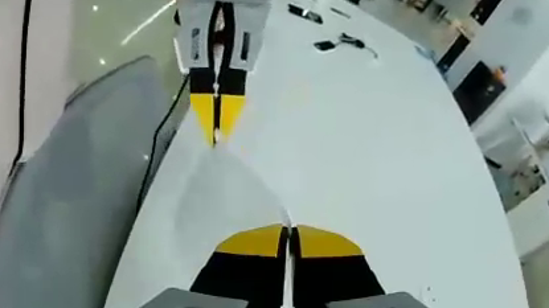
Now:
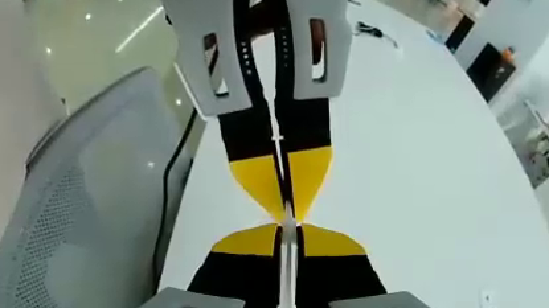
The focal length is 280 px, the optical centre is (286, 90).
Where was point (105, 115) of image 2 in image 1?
[115, 86]
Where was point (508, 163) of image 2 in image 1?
[477, 174]
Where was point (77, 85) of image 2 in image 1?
[82, 71]
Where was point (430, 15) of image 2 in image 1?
[432, 31]
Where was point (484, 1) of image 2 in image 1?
[481, 21]
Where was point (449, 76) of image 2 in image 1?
[431, 90]
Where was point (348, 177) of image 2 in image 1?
[304, 161]
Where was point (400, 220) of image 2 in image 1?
[347, 203]
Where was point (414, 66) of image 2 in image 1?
[392, 77]
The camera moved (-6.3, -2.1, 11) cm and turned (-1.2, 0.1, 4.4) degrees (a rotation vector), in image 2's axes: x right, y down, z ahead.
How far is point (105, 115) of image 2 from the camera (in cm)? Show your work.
Same point in image 1: (115, 86)
Lens distortion: too large to triangulate
Depth ≈ 24.8 cm
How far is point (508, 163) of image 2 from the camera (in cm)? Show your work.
Same point in image 1: (477, 174)
Lens distortion: too large to triangulate
Depth ≈ 78.8 cm
